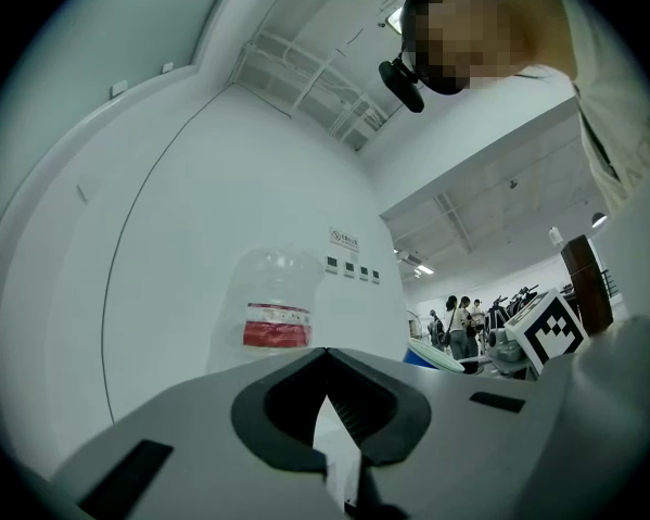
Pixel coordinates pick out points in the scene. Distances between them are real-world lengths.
Input: Length of the straight line joining point (356,185) and point (474,227)? Roughly is fine.
Output: 15 feet
Input: How far does point (445,264) sit from point (457,175)? Roughly is fine.
Output: 18 feet
Input: Between point (296,229) and point (438,137), how far is it? Roughly is fine.
Output: 5 feet
Input: Point (438,137) is how far from the camera? Roughly is fine.
Output: 4 feet
Input: Give me the range from the camera to point (359,182). Roughly is fine.
Output: 6 feet
Input: Is point (457,175) out past 6.2 feet from the camera? Yes or no?
Output: No
